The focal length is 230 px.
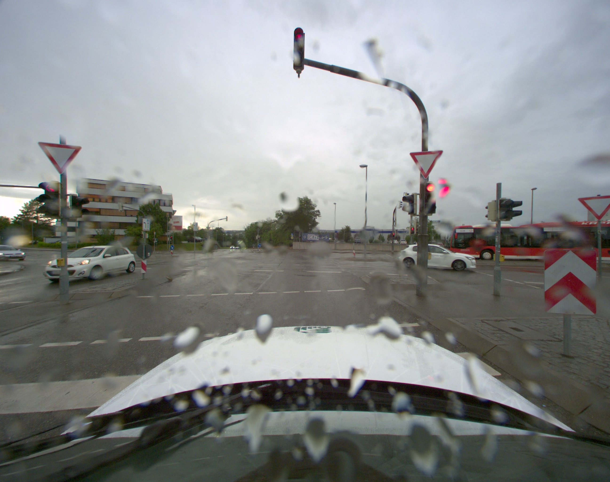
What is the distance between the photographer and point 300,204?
4712cm

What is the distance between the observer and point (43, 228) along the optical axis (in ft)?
253

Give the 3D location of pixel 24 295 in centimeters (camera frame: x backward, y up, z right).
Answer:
(-715, -173, -891)

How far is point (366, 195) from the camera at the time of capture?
19.8 m

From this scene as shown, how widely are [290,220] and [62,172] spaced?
45869mm

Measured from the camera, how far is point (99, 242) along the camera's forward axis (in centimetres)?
5062

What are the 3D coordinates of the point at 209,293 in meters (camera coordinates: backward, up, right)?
(-6.94, -1.63, -3.05)

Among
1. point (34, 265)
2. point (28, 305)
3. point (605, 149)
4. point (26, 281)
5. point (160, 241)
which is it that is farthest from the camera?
point (160, 241)

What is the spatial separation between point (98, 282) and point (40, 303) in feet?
11.3

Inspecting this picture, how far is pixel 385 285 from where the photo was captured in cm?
736

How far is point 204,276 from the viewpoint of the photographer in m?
10.5

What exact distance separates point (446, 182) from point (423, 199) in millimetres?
724

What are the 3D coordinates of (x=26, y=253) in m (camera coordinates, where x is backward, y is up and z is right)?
(-22.30, -1.33, -27.68)

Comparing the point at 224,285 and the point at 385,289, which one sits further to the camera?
the point at 224,285

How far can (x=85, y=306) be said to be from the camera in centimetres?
560

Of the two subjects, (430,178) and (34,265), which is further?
(34,265)

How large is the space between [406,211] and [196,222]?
129 ft

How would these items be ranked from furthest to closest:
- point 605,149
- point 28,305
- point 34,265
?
1. point 34,265
2. point 28,305
3. point 605,149

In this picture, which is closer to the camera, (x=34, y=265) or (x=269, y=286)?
(x=269, y=286)

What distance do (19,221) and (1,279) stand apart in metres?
103

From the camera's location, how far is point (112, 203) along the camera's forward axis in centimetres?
5610

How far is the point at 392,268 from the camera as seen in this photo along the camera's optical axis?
1269cm

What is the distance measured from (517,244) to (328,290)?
70.9 feet
